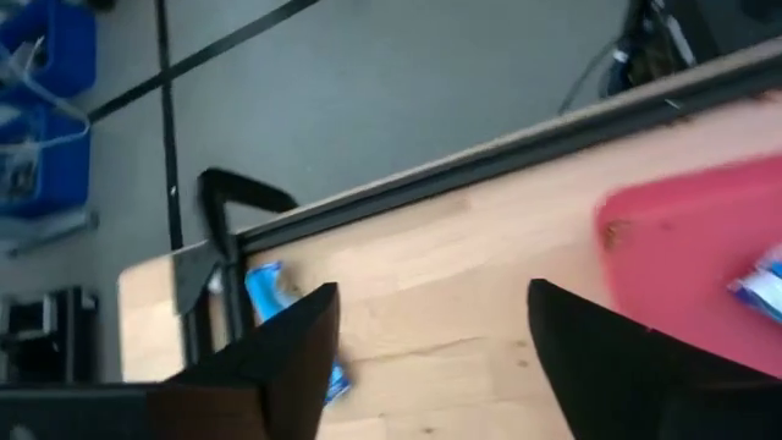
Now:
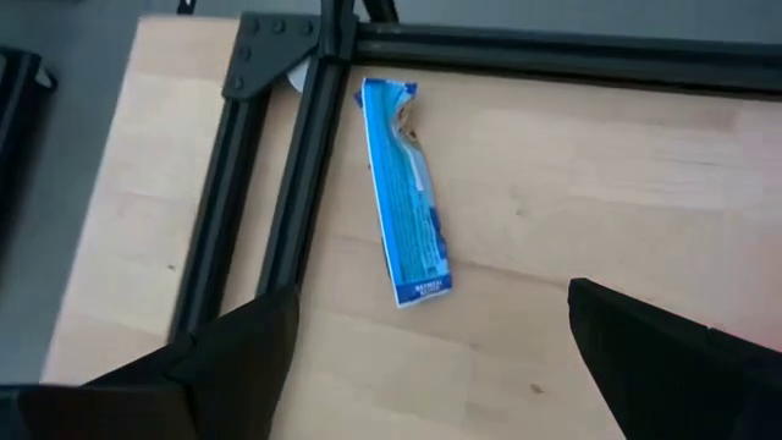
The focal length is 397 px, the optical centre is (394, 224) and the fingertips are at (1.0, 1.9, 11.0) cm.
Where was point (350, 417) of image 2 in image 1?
out of view
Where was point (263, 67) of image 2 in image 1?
[193, 286]
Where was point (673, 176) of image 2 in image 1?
[447, 254]
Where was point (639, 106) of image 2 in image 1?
[415, 216]
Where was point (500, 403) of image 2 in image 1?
out of view
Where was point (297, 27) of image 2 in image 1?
[202, 253]
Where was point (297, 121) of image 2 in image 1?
[224, 311]
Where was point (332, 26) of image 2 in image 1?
[218, 246]
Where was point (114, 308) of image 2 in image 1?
out of view
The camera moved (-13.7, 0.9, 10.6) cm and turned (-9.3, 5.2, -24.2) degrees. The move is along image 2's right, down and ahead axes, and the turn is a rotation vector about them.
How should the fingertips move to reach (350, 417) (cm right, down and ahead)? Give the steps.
Same point in image 1: out of view, so can't triangulate
Estimated depth ≈ 23.6 cm
Right of the camera = (x - centre x) × depth / focal length = (350 - 394) × 23.6 / 397 = -2.6 cm
Down from the camera = (y - centre y) × depth / focal length = (417 - 224) × 23.6 / 397 = 11.5 cm
From the fingertips = (right, down, depth) - fingertips = (-2.6, 11.5, 23.6) - (1.0, 1.9, 11.0) = (-3.6, 9.6, 12.6) cm
Between the fingers? no
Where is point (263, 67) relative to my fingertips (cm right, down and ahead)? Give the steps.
Same point in image 1: (193, 286)
Lens distortion: small
Corrected for the turn = (193, 286) rotated by (9.3, -5.2, 24.2) degrees = (150, 124)
Parallax in x = 150 - 263 = -113 px
Pixels from centre = 150 - 394 = -244 px
Depth = (focal length × move right - pixels from centre × move ahead) / parallax = (397 × (-13.7) - (-244) × 10.6) / (-113) = (-5438.9 - (-2586.4)) / (-113) = -2852.5 / (-113) = 25.2 cm
Right of the camera = (x - centre x) × depth / focal length = (263 - 394) × 25.2 / 397 = -8.3 cm
Down from the camera = (y - centre y) × depth / focal length = (67 - 224) × 25.2 / 397 = -10.0 cm
From the fingertips = (right, down, depth) - fingertips = (-8.3, -10.0, 25.2) - (1.0, 1.9, 11.0) = (-9.3, -11.9, 14.2) cm
Between the fingers? no
